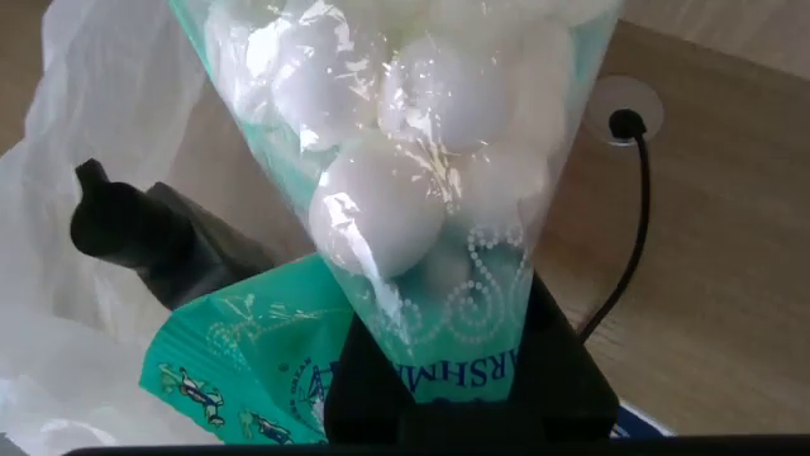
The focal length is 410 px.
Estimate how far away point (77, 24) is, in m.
0.176
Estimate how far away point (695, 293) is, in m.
0.270
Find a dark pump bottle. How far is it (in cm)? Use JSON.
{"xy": [147, 232], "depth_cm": 17.8}
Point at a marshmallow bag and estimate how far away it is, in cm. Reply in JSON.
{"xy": [406, 100], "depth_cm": 6.5}
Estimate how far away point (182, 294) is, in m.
0.191
